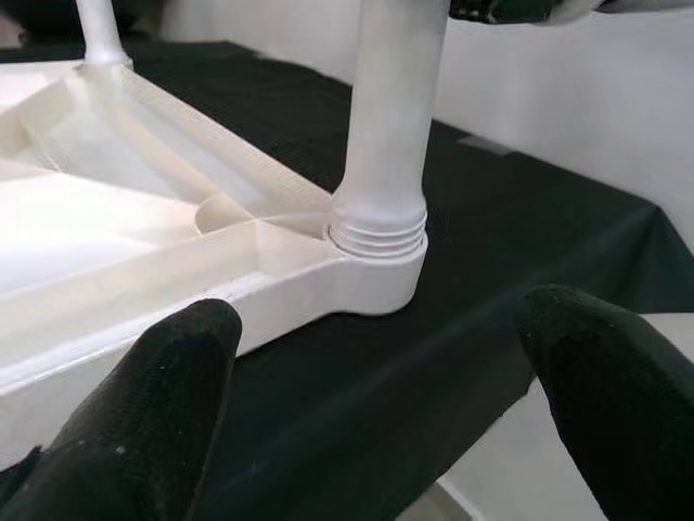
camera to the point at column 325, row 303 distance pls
0.231 metres
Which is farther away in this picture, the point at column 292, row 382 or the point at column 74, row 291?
The point at column 292, row 382
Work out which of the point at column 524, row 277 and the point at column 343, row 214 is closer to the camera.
The point at column 343, row 214
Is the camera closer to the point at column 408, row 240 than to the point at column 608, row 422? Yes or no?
No
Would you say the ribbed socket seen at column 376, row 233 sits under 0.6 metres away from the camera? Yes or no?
Yes
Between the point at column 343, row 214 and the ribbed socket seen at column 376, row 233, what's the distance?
0.022 metres
